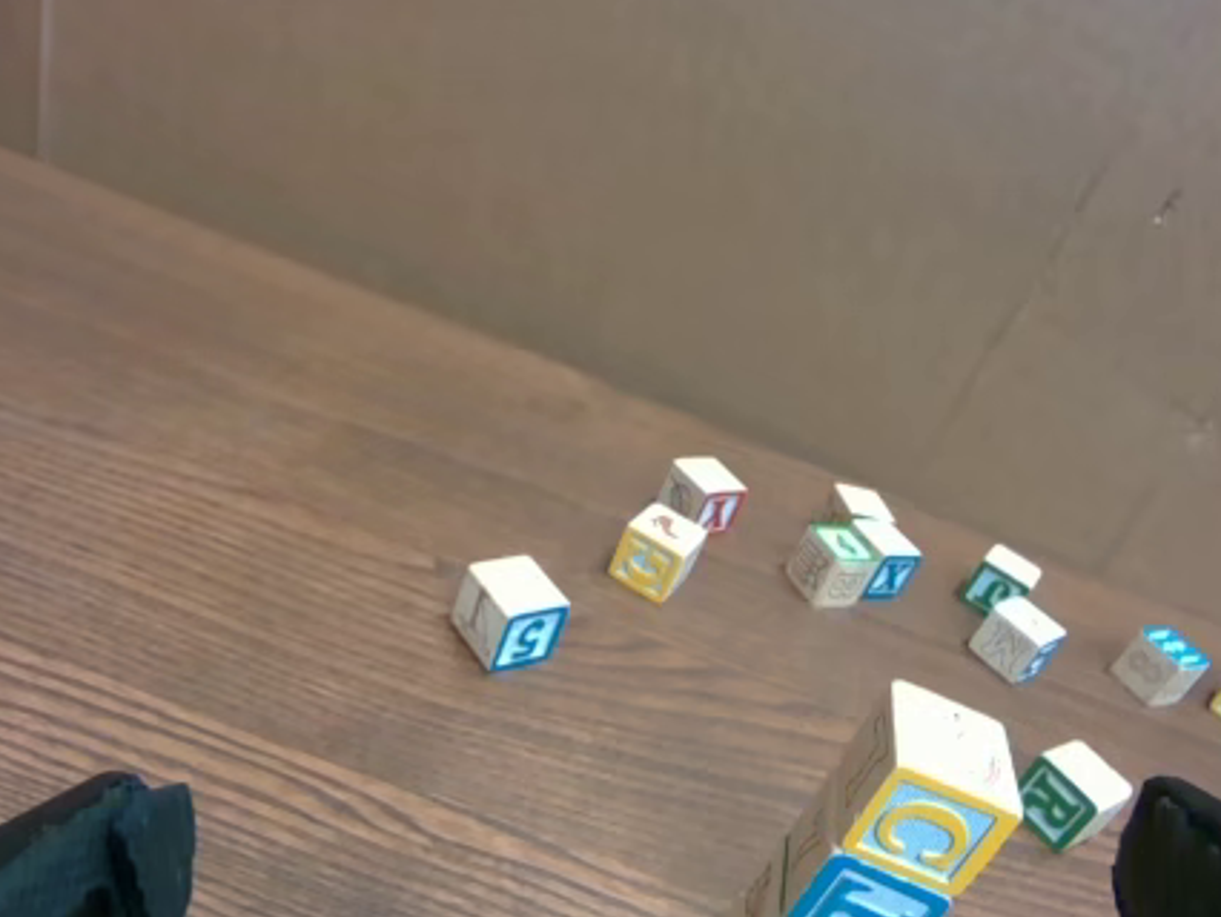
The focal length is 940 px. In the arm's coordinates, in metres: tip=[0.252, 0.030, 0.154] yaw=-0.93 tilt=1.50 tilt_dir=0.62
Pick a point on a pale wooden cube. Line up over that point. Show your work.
Pale wooden cube: pixel (703, 494)
Going straight down, the gripper lands: below the image
Error right in the image ≈ 0.094 m
Error up in the image ≈ 0.348 m
Image right, in the arm's axes = (cos(yaw), sin(yaw)) = (cos(-0.93), sin(-0.93)) = (0.598, -0.802)
Image up, in the arm's axes = (-sin(yaw), cos(yaw)) = (0.802, 0.598)
Move = error right * image right + error up * image up = 0.094 * (0.598, -0.802) + 0.348 * (0.802, 0.598) = (0.335, 0.133) m
Goal = tip + move = (0.252, 0.030) + (0.335, 0.133) = (0.587, 0.163) m
Length of the move = sqrt(0.335^2 + 0.133^2) = 0.360 m
Lined up before the move (within 0.02 m)? 0.360 >= 0.02, so no
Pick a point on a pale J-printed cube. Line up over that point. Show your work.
Pale J-printed cube: pixel (511, 611)
Going straight down, the gripper lands: below the image
Error right in the image ≈ 0.007 m
Error up in the image ≈ 0.207 m
Image right, in the arm's axes = (cos(yaw), sin(yaw)) = (cos(-0.93), sin(-0.93)) = (0.598, -0.802)
Image up, in the arm's axes = (-sin(yaw), cos(yaw)) = (0.802, 0.598)
Move = error right * image right + error up * image up = 0.007 * (0.598, -0.802) + 0.207 * (0.802, 0.598) = (0.170, 0.118) m
Goal = tip + move = (0.252, 0.030) + (0.170, 0.118) = (0.422, 0.148) m
Length of the move = sqrt(0.170^2 + 0.118^2) = 0.207 m
Lined up before the move (within 0.02 m)? 0.207 >= 0.02, so no
